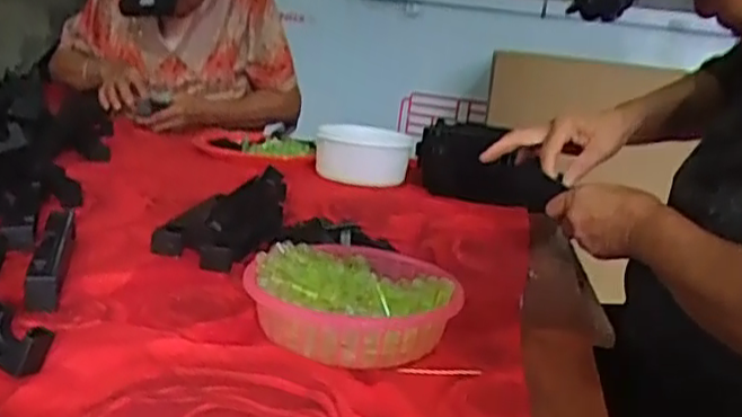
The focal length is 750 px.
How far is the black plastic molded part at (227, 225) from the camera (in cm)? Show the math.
Endpoints: (153, 252), (285, 181)
Real size ≈ 16.9 cm
Size in pixels = sqrt((285 - 153)^2 + (252 - 181)^2) = 150 px
Distance = focal length * real size / size in pixels = 750 * 16.9 / 150 = 84.5 cm
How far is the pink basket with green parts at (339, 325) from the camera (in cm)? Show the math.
Endpoints: (243, 287), (463, 303)
Real size ≈ 17.9 cm
Size in pixels = sqrt((463 - 243)^2 + (303 - 287)^2) = 221 px
Distance = focal length * real size / size in pixels = 750 * 17.9 / 221 = 60.7 cm
